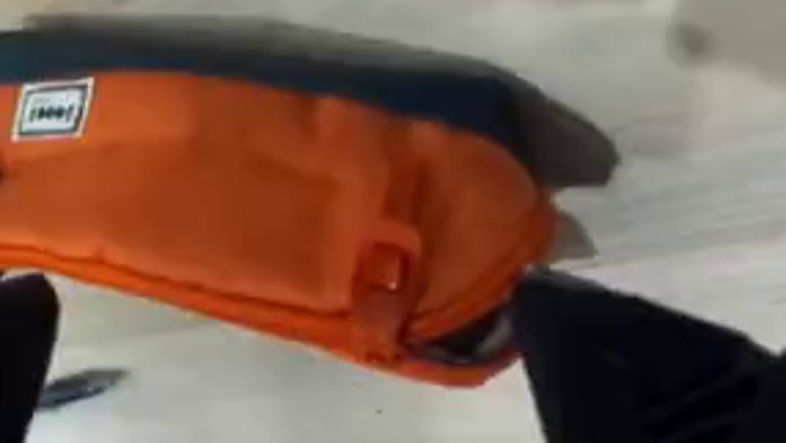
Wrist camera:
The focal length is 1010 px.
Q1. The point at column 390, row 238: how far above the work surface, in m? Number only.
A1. 0.073

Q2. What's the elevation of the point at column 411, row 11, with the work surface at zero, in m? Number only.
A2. 0.000

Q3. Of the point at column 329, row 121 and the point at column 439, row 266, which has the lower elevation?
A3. point at column 329, row 121

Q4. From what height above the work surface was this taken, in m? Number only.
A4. 0.281

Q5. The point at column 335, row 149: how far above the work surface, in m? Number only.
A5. 0.050

